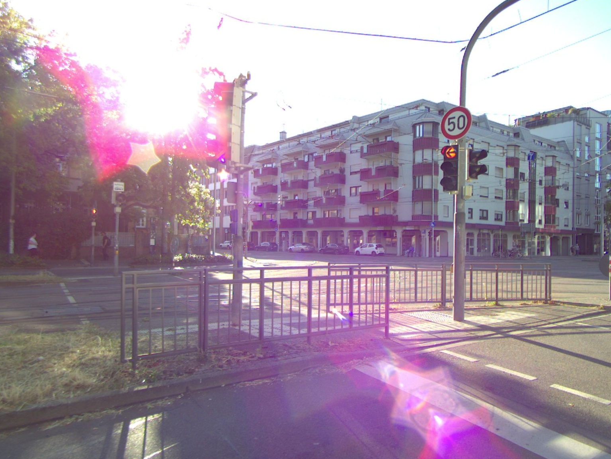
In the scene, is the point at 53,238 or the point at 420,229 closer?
the point at 53,238

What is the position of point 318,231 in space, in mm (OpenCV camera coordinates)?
(1769, 340, 56749)

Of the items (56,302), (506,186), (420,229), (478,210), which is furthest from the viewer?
(506,186)

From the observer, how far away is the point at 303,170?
59236mm

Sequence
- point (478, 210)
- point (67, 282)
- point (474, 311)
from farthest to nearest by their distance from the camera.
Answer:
1. point (478, 210)
2. point (67, 282)
3. point (474, 311)

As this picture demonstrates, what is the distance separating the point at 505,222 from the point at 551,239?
2152 cm

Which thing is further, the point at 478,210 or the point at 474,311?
the point at 478,210

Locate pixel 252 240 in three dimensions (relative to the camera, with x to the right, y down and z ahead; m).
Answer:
(-10.31, 2.01, 75.22)

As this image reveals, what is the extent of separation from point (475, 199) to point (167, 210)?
40.0 metres

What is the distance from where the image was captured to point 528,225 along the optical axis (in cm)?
5088

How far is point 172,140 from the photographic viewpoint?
22.6 m

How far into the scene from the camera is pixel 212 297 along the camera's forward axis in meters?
9.71

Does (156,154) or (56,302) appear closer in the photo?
(56,302)

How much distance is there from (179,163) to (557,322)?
1941cm

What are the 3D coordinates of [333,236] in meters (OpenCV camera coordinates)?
(4.18, 1.02, 60.79)

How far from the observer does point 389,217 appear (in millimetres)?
46504

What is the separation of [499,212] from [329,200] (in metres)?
22.7

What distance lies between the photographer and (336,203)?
54.3 m

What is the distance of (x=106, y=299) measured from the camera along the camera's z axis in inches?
362

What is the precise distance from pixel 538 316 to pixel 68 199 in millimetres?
43862

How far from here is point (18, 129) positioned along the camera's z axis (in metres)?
20.3

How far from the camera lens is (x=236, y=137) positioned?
5.90m

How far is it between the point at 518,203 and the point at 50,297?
59991 millimetres
